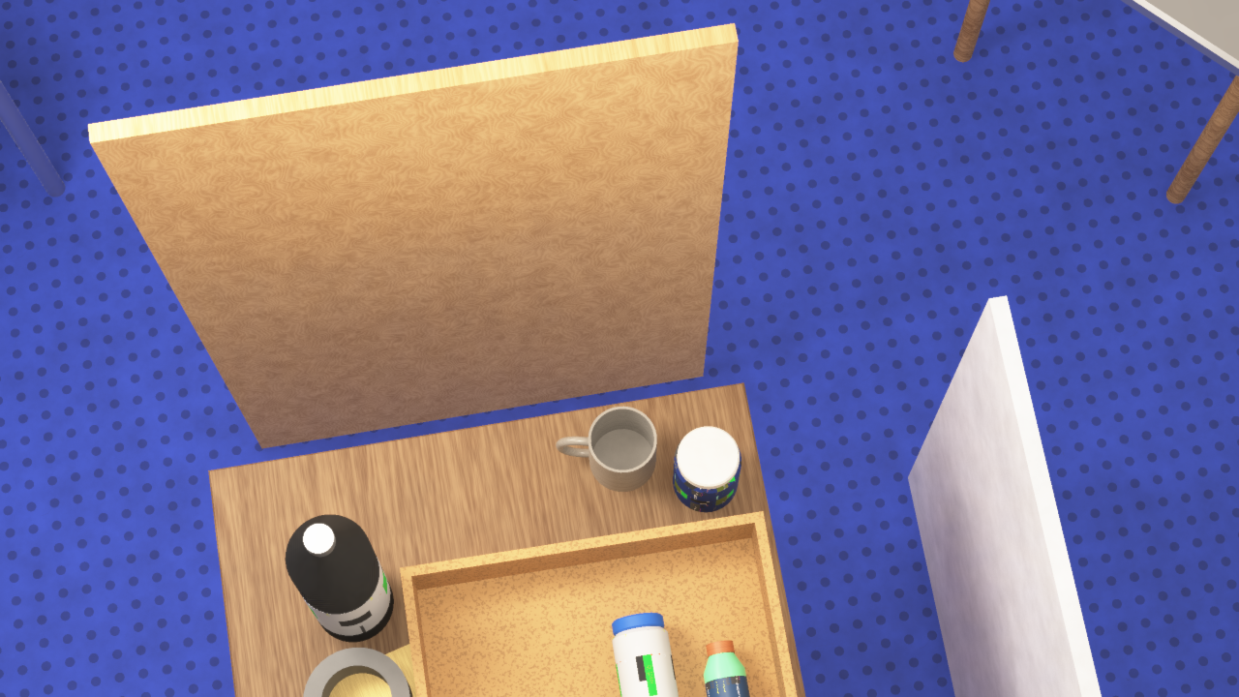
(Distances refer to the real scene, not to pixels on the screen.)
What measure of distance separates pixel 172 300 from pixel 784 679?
1284 millimetres

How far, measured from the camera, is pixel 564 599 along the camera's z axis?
2549 millimetres

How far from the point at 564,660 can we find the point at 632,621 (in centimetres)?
10.0

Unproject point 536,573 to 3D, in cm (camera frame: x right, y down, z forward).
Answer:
(-9.2, 25.1, 255.9)

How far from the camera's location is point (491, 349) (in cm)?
302.3

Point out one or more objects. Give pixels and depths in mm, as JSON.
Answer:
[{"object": "mug", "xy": [618, 448], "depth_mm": 2602}, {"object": "bottle", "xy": [340, 577], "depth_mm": 2300}]

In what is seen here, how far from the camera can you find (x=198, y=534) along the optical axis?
10.589ft

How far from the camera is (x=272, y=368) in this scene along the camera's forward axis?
294.3cm

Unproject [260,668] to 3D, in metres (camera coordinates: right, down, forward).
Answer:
(-0.395, 0.353, 2.530)

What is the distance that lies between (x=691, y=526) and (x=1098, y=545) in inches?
36.80

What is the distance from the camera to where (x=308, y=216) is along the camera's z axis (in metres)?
2.487

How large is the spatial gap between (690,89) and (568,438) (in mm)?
432

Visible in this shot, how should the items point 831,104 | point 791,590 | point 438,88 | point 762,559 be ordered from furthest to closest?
point 831,104 > point 791,590 > point 762,559 > point 438,88

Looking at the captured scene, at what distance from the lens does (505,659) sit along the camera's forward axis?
252.9cm

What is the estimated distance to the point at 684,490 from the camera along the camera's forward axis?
252.2 cm

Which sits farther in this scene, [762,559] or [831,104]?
[831,104]

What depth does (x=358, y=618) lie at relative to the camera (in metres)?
2.431

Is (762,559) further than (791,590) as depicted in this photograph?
No
